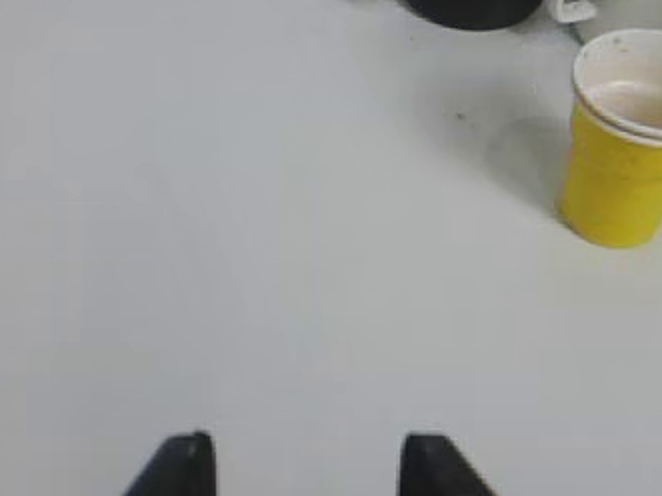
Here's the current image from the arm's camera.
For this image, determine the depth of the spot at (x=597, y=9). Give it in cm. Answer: 57 cm
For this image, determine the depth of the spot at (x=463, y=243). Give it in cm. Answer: 48 cm
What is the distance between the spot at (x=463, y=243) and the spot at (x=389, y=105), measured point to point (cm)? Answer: 11 cm
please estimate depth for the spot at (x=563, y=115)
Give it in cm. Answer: 55 cm
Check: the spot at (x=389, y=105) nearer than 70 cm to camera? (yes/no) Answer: yes
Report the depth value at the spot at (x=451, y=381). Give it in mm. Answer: 422 mm
